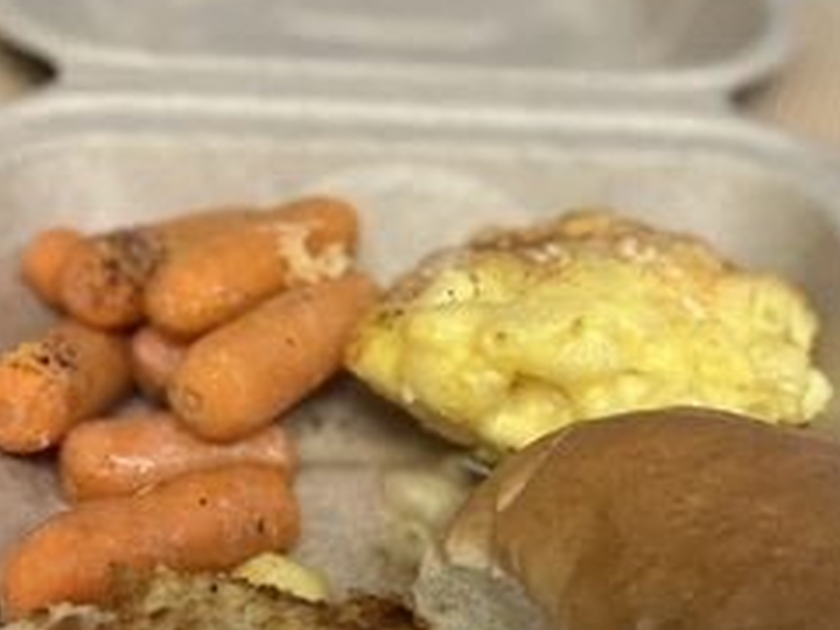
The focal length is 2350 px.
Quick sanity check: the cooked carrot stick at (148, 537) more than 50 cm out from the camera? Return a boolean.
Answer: False
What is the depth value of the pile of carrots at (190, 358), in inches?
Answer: Around 14.8 in
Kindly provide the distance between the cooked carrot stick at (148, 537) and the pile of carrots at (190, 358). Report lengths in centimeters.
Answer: Around 3.5 cm
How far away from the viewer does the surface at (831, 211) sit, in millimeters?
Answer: Around 405 mm
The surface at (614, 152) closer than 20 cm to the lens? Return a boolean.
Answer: False
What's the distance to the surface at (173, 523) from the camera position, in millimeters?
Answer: Around 356 mm
